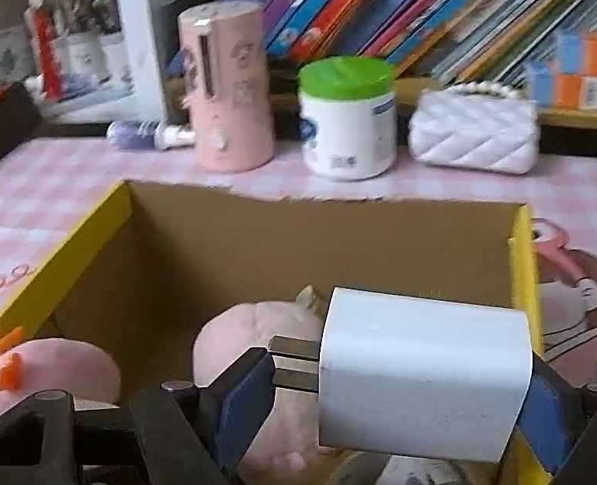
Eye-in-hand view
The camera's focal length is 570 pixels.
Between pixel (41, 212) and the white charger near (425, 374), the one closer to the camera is the white charger near (425, 374).
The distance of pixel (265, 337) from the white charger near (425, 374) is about 17.3 cm.
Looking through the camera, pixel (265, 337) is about 28.4 cm away.
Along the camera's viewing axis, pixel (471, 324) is 12.2 cm out.
